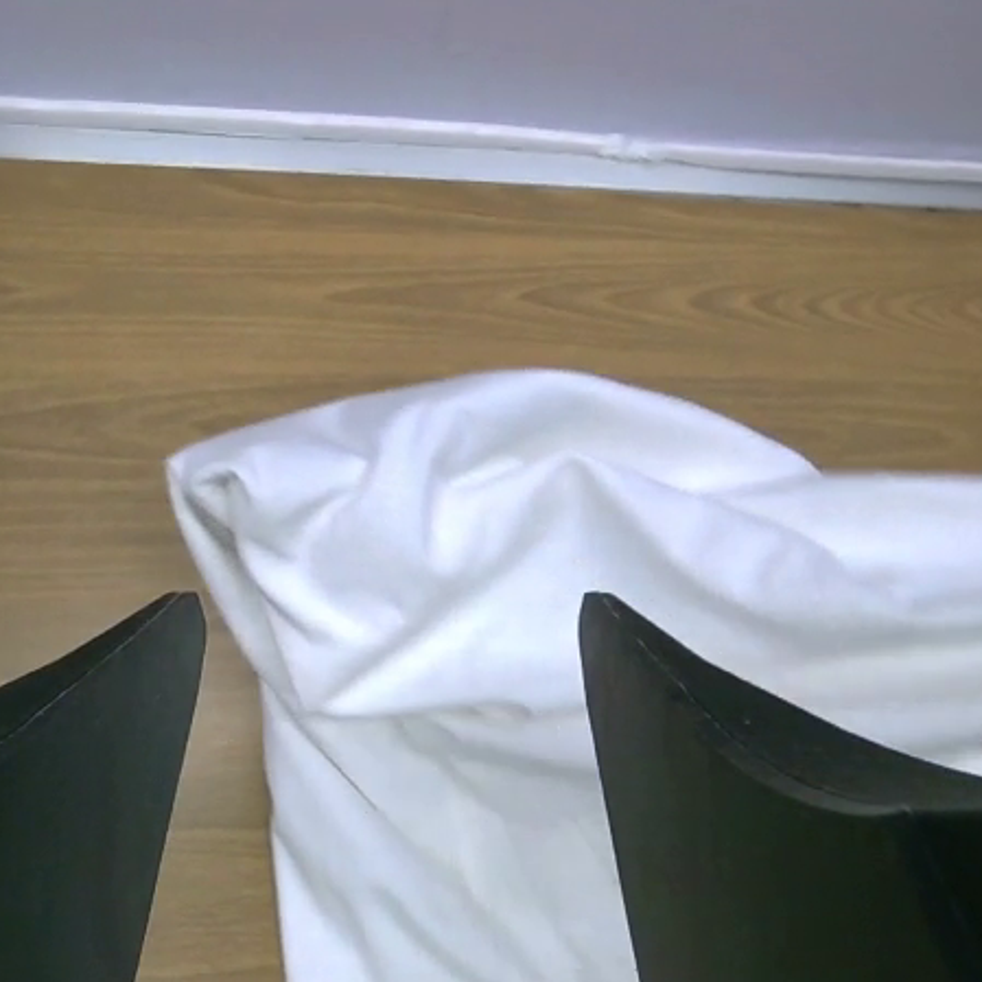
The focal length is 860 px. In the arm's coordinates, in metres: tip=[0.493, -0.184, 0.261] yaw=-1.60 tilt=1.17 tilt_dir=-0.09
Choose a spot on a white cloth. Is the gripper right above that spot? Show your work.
White cloth: at (840, 589)
Going straight down, the gripper lands at: (341, 692)
Offset right in the image: about 0.179 m
Offset up in the image: about 0.036 m
Image right, in the arm's axes = (cos(yaw), sin(yaw)) = (cos(-1.60), sin(-1.60)) = (-0.029, -1.000)
Image up, in the arm's axes = (-sin(yaw), cos(yaw)) = (1.000, -0.029)
Move = offset right * image right + offset up * image up = 0.179 * (-0.029, -1.000) + 0.036 * (1.000, -0.029) = (0.031, -0.180) m
New position = tip + move = (0.493, -0.184) + (0.031, -0.180) = (0.524, -0.364) m
Distance to move = sqrt(0.031^2 + (-0.180)^2) = 0.183 m
Lined up (within 0.02 m)? 0.183 >= 0.02, so no
